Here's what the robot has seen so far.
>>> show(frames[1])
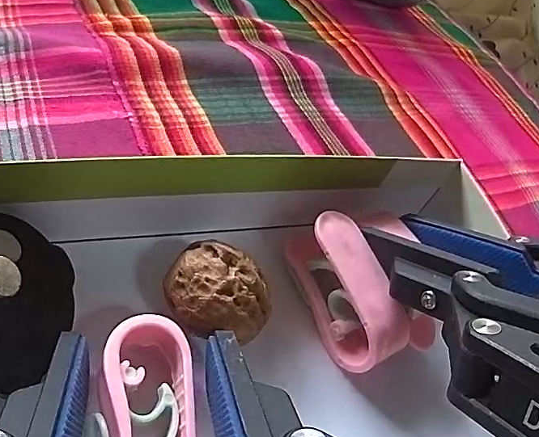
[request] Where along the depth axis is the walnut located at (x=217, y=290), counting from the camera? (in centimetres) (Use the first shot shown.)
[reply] 12.3 cm
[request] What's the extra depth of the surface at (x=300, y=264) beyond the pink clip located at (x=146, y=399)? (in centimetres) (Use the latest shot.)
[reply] 5.1 cm
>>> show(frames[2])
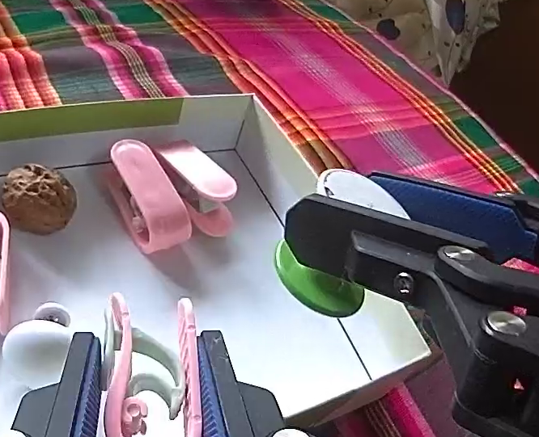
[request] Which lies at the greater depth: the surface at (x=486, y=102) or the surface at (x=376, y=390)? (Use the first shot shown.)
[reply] the surface at (x=486, y=102)
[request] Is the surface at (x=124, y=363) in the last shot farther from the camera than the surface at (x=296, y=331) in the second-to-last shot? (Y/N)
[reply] N
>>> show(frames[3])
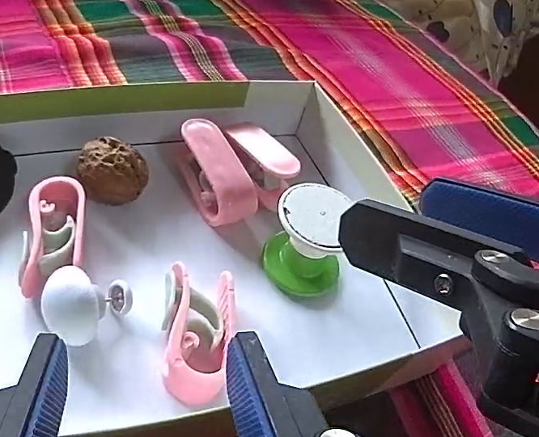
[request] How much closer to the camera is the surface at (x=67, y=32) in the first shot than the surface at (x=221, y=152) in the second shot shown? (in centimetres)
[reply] 4.9 cm
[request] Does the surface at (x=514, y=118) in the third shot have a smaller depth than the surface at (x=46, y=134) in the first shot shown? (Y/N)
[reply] N
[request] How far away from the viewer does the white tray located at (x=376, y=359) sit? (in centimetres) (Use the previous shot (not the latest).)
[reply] 19.6 cm
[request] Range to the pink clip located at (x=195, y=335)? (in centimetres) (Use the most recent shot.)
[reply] 15.6 cm
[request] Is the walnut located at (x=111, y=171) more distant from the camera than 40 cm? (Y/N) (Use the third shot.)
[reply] N
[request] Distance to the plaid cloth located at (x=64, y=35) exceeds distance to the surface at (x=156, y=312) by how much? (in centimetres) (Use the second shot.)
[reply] 11.5 cm
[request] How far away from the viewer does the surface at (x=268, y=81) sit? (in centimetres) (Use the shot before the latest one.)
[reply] 31.9 cm
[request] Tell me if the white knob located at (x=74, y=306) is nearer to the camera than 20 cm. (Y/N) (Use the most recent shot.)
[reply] Y
